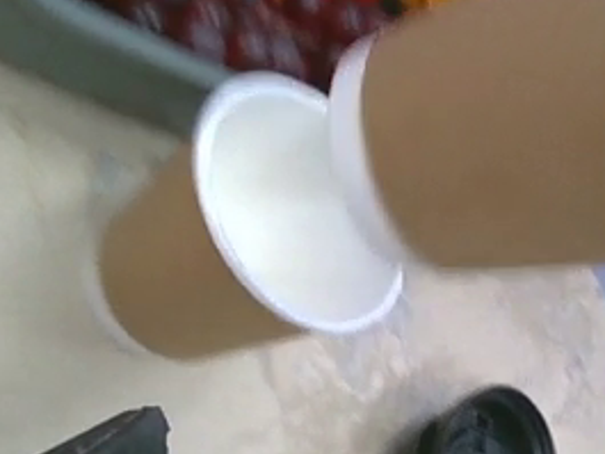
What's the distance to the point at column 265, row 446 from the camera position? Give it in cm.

36.8 centimetres.

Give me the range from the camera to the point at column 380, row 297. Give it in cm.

30.4 centimetres.

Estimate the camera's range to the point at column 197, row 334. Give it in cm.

31.4 centimetres.

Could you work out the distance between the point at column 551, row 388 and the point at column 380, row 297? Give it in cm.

25.8 centimetres.

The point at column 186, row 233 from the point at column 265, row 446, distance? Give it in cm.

12.5 centimetres.

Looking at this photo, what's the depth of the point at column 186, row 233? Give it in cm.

28.2 centimetres.

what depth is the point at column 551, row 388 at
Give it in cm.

51.9 centimetres.

